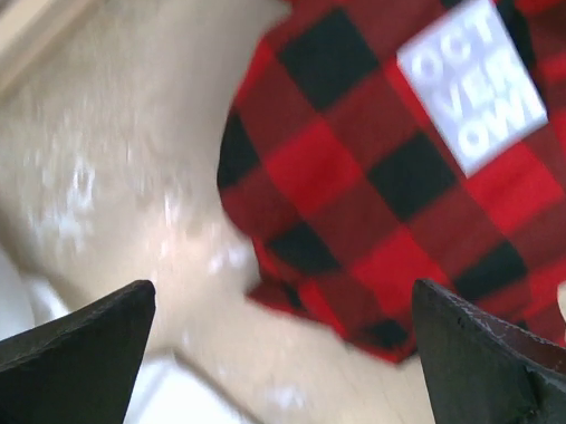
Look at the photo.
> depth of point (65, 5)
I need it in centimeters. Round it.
24 centimeters
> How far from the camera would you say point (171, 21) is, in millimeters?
276 millimeters
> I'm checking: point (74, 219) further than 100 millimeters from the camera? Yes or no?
yes
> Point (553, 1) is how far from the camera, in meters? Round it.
0.22 meters
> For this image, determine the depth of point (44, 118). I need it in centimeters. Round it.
28 centimeters
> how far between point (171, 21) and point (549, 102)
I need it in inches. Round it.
9 inches
